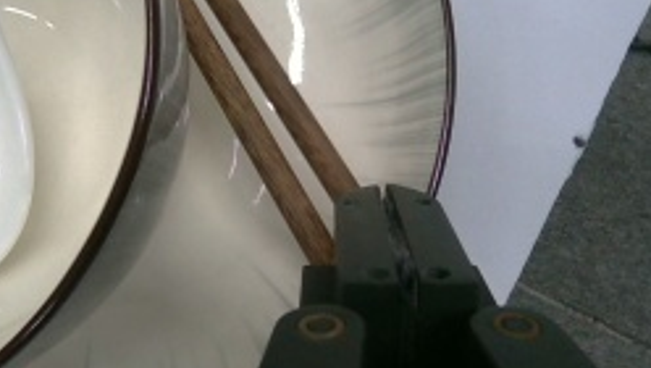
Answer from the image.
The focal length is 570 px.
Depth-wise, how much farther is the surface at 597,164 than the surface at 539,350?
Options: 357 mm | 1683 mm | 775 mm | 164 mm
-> 775 mm
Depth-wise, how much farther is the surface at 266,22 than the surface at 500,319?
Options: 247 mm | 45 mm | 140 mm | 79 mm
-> 79 mm
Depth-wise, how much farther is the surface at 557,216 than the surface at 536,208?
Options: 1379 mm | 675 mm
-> 675 mm
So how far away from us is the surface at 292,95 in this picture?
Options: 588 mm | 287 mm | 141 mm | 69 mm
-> 141 mm
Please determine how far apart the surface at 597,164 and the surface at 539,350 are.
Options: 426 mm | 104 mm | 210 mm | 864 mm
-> 864 mm
